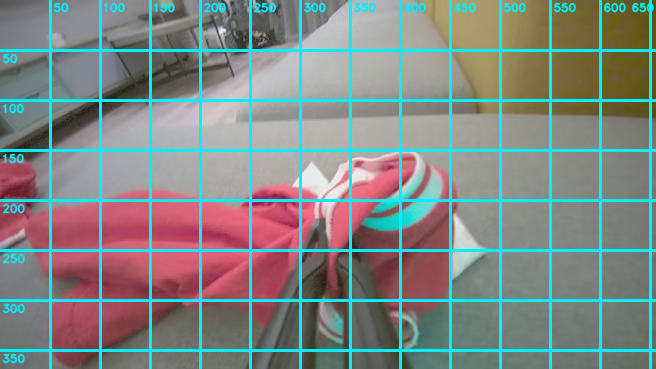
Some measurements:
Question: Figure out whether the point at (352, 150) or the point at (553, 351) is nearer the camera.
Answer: Between the point at (553, 351) and the point at (352, 150), the one that comes first in depth is the point at (553, 351).

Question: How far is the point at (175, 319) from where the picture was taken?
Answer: The distance from the camera to the point at (175, 319) is 179mm.

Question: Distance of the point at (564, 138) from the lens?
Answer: The camera is separated from the point at (564, 138) by 265mm.

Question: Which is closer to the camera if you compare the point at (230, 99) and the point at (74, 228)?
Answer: From the camera's viewpoint, the closer of the point at (230, 99) and the point at (74, 228) is the point at (74, 228).

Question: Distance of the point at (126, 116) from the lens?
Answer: The picture puts the point at (126, 116) at a depth of 1824mm.

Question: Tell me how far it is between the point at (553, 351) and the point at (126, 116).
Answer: The point at (553, 351) and the point at (126, 116) are 2457mm apart.

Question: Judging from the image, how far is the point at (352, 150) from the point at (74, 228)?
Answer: The distance separating the point at (352, 150) and the point at (74, 228) is roughly 278mm.

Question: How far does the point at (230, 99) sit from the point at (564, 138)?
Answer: The 3D distance between the point at (564, 138) and the point at (230, 99) comes to 1817mm.

